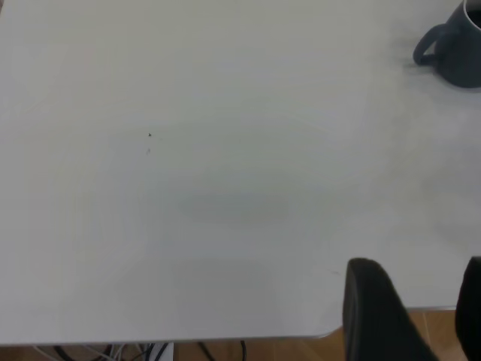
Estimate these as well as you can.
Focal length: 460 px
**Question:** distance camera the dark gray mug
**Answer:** 20.2 inches.

